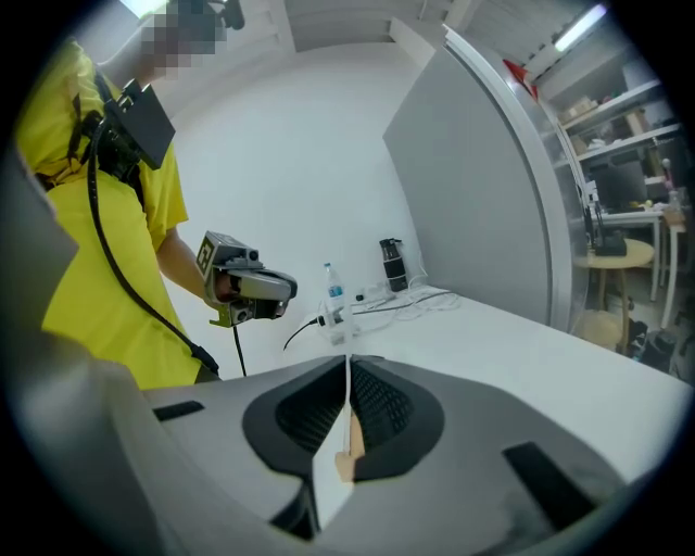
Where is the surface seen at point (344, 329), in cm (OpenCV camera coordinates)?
(-1.4, 16.1, 47.2)

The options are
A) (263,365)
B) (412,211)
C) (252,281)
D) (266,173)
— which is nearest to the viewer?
(252,281)

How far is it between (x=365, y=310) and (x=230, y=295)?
0.48 meters

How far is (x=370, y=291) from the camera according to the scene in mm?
801

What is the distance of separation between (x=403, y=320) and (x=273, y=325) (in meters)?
0.66

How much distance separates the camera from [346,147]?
719 mm

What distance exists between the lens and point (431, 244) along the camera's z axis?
609 millimetres

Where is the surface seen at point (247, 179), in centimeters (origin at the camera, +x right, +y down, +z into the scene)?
(-54.4, -51.0, 71.6)

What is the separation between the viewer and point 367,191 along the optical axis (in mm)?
750

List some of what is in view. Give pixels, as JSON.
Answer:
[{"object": "card", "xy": [344, 407]}]

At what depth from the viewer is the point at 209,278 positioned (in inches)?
8.28

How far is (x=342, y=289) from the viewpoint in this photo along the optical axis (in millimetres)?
784

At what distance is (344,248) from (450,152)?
1.857 ft

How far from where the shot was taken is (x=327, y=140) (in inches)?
27.96

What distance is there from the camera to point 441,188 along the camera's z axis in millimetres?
460

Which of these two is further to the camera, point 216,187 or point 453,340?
point 216,187

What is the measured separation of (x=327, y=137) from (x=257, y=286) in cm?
89.4
